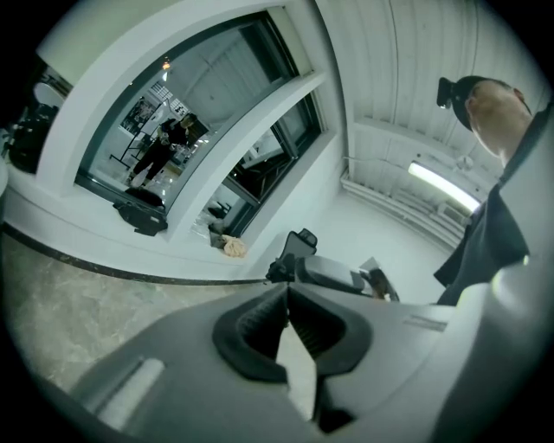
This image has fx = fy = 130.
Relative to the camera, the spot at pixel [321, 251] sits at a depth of 2.4 m.
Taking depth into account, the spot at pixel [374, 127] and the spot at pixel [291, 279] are 2.0 m apart.
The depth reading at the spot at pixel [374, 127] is 1.1 m.
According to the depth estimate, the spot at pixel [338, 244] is 2.3 m from the camera.
